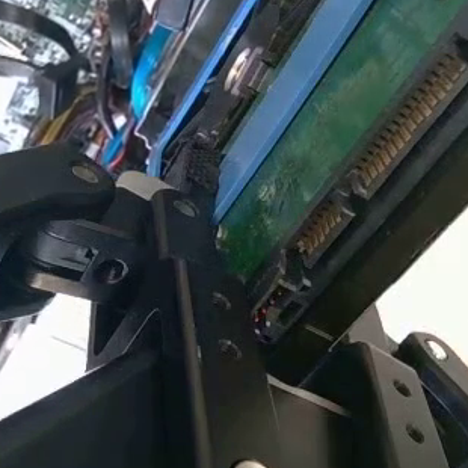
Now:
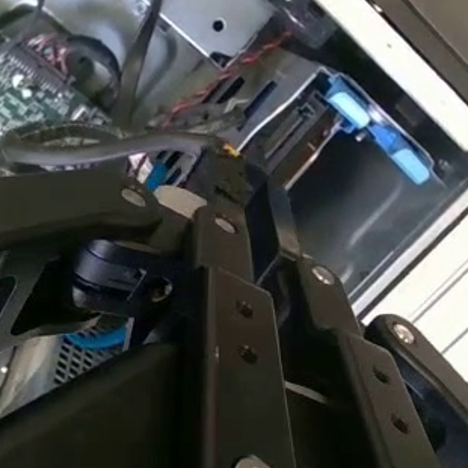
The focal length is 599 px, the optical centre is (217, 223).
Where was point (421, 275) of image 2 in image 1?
out of view
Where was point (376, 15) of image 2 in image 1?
out of view
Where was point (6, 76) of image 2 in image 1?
out of view
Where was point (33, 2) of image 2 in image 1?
out of view
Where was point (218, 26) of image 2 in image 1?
out of view
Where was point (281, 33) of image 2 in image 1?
out of view
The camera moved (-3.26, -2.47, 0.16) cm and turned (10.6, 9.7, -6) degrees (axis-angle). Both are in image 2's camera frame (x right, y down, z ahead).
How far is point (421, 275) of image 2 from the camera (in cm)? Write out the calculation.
Match in image 1: out of view, so can't triangulate
Depth by eye ≈ 41.9 cm
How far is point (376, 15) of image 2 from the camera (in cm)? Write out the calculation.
Match in image 1: out of view, so can't triangulate
Depth by eye ≈ 18.3 cm
